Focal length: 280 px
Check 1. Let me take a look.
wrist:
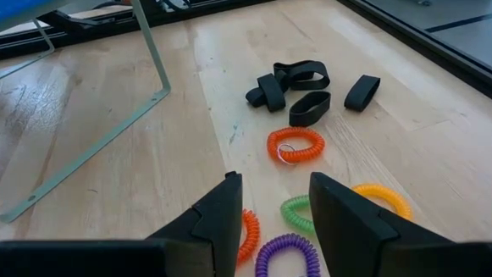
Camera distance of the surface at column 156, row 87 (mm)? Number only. 385
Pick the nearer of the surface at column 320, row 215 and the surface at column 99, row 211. surface at column 320, row 215
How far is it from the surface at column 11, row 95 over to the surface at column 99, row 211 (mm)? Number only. 311
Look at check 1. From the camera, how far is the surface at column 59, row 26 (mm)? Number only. 498
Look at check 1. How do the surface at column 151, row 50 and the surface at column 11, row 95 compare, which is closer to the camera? surface at column 151, row 50
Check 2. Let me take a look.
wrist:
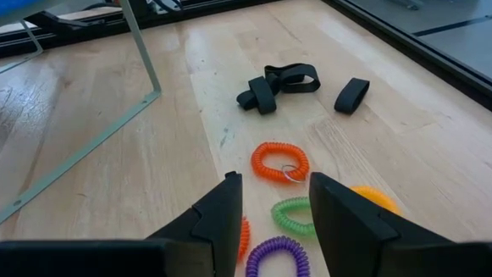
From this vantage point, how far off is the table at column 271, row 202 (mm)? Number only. 239
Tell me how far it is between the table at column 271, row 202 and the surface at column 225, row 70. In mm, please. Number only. 228
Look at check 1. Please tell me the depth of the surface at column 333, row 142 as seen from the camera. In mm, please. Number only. 278
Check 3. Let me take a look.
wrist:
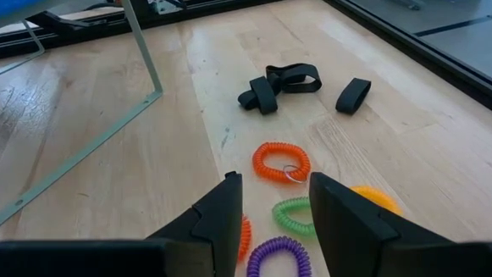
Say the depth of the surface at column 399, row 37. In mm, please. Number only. 392
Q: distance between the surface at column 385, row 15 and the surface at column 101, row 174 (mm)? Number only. 2827
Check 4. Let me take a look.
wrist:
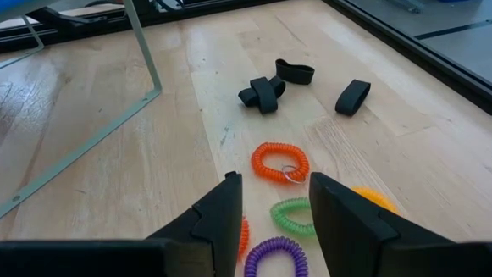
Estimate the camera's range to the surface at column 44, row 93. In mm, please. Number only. 392
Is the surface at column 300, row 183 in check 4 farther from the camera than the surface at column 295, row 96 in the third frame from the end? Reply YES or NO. NO
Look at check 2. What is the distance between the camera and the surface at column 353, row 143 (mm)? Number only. 277
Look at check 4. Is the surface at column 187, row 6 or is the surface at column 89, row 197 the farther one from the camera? surface at column 187, row 6
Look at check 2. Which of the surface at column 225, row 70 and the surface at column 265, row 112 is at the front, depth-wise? surface at column 265, row 112
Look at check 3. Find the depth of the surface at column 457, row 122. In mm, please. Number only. 282
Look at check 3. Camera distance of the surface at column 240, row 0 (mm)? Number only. 559
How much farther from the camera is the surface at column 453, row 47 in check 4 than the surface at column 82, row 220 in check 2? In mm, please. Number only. 1761
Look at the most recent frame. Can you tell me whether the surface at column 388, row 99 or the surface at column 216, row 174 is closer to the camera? surface at column 216, row 174
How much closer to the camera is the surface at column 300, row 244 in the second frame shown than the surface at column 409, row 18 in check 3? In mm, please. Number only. 2141
